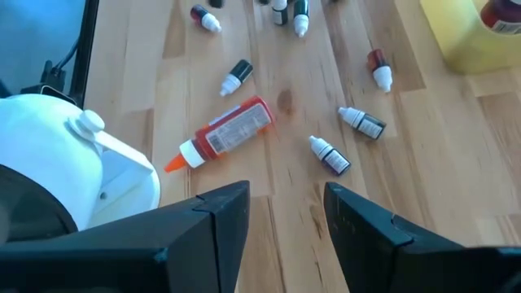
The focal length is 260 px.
Input: Which image direction, right or left, takes a centred tool toward the white-capped bottle at (369,125)?
Output: Right
Input: In the camera view, which side of the white-capped bottle at (369,125), right or left, faces toward the gripper?
Output: Left
Input: From the camera's view, which way should the gripper move to get away from the orange bottle at (234,127): left or right?
Output: Right
